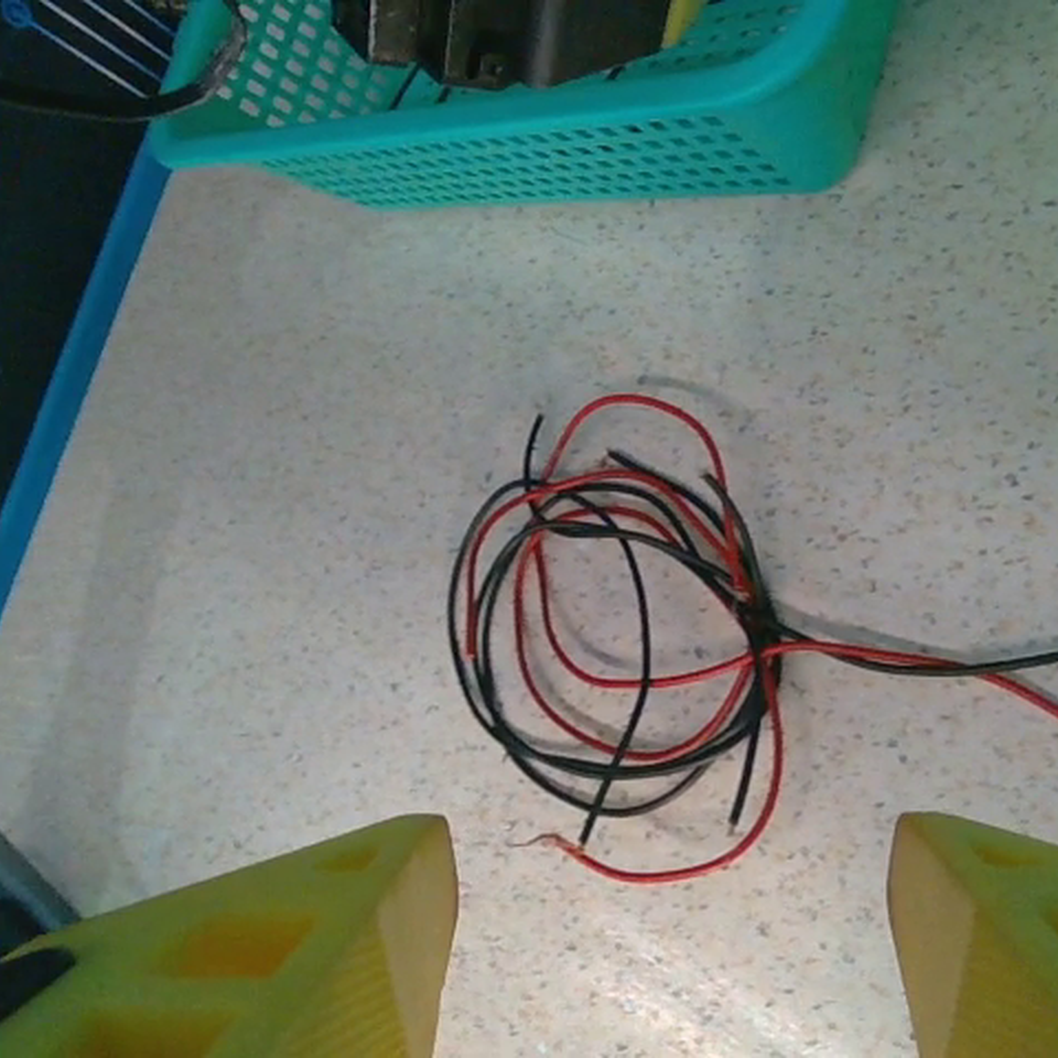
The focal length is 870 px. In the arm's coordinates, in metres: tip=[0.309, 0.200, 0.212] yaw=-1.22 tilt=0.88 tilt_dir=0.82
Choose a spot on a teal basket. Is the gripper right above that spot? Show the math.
Teal basket: pixel (754, 109)
Where the gripper would land: (987, 820)
Gap right in the image ≈ -0.029 m
Gap up in the image ≈ 0.205 m
Image right, in the arm's axes = (cos(yaw), sin(yaw)) = (cos(-1.22), sin(-1.22)) = (0.344, -0.939)
Image up, in the arm's axes = (-sin(yaw), cos(yaw)) = (0.939, 0.344)
Move = gap right * image right + gap up * image up = -0.029 * (0.344, -0.939) + 0.205 * (0.939, 0.344) = (0.183, 0.098) m
New position = tip + move = (0.309, 0.200) + (0.183, 0.098) = (0.492, 0.298) m
Length of the move = sqrt(0.183^2 + 0.098^2) = 0.208 m
Lined up (within 0.02 m)? 0.208 >= 0.02, so no
